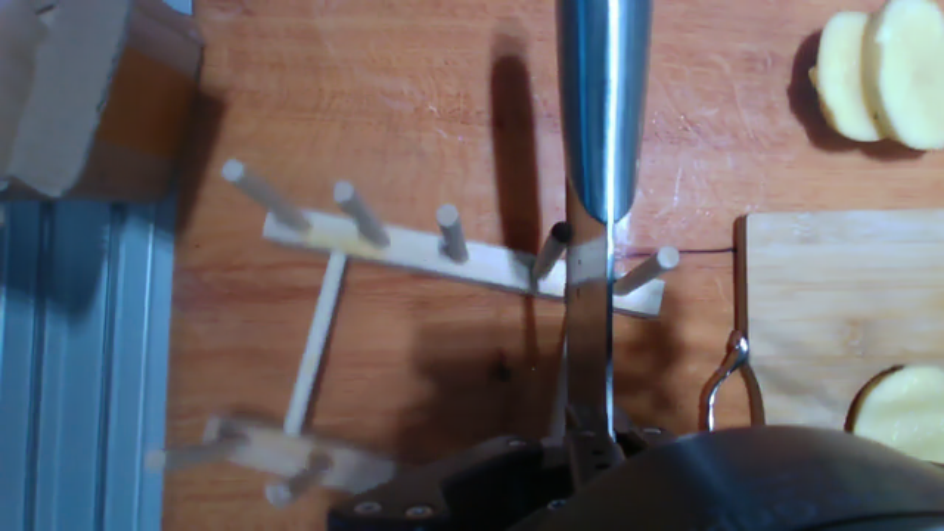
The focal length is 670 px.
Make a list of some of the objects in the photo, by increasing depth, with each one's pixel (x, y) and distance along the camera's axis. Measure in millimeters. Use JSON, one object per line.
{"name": "cardboard box", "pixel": [106, 114], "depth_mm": 307}
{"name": "potato slice", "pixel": [903, 47], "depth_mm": 316}
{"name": "potato slice", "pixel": [837, 77], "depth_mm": 322}
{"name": "potato slice", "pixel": [903, 409], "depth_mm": 333}
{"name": "wooden cutting board", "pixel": [834, 301], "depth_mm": 335}
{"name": "metal hook", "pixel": [736, 357], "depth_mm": 348}

